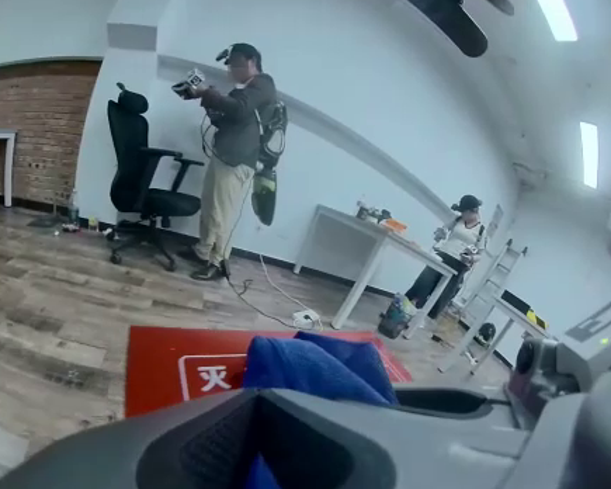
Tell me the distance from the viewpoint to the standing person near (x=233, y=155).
114.3 cm
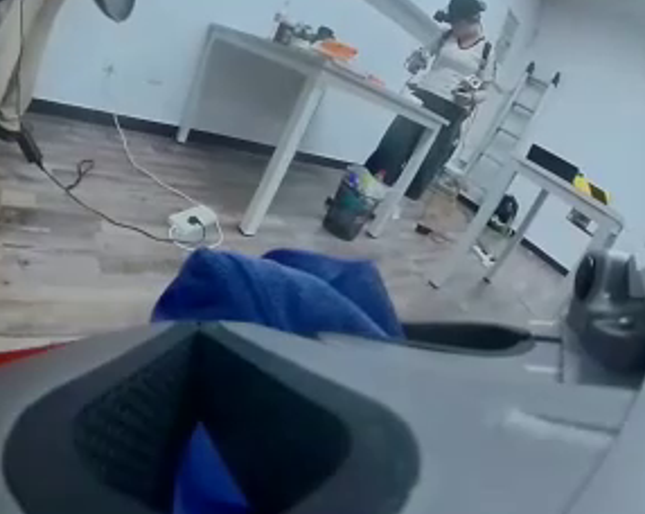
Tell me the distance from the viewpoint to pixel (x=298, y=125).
113.3 cm
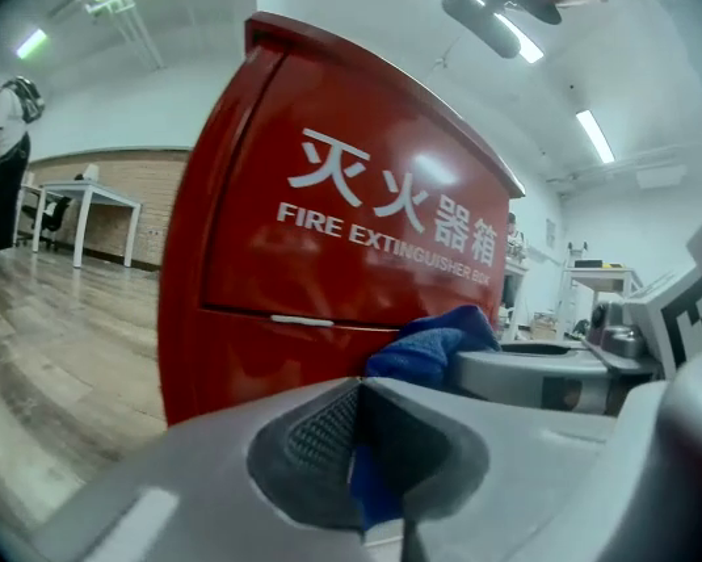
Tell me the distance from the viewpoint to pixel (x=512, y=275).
156.4 cm
